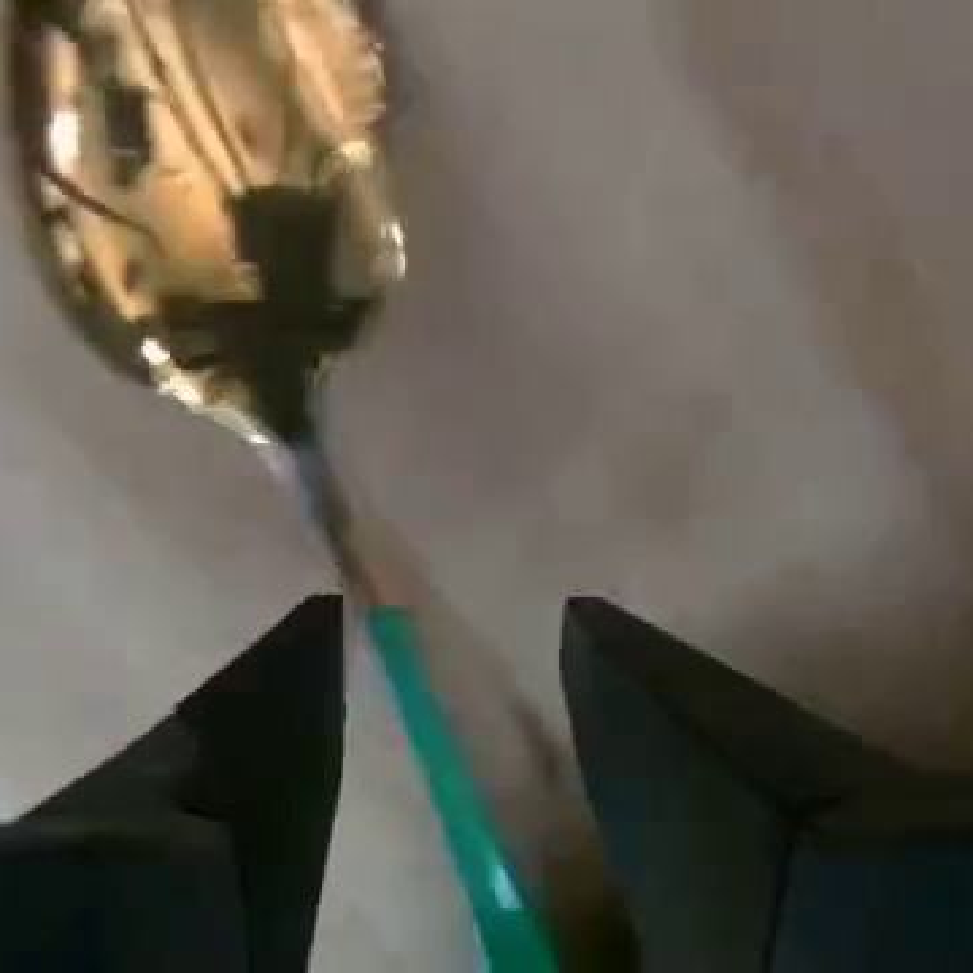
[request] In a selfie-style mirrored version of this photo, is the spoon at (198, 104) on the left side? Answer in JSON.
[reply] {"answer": "no"}
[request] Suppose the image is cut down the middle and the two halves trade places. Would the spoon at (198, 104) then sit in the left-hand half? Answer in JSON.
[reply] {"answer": "no"}
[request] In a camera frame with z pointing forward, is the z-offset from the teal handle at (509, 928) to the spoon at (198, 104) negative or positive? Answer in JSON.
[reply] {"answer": "negative"}
